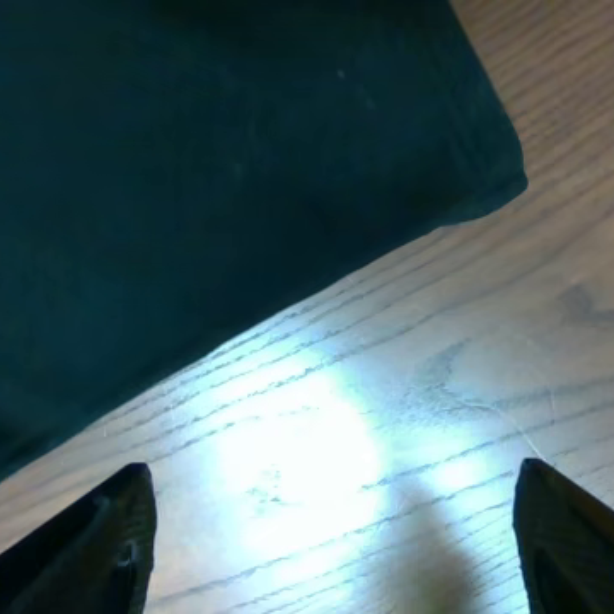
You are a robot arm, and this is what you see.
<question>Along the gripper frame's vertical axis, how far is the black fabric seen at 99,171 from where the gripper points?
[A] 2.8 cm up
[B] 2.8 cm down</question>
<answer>[A]</answer>
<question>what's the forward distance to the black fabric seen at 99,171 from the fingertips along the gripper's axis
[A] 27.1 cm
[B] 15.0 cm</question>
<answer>[B]</answer>
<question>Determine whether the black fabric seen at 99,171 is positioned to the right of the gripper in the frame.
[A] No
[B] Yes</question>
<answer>[A]</answer>
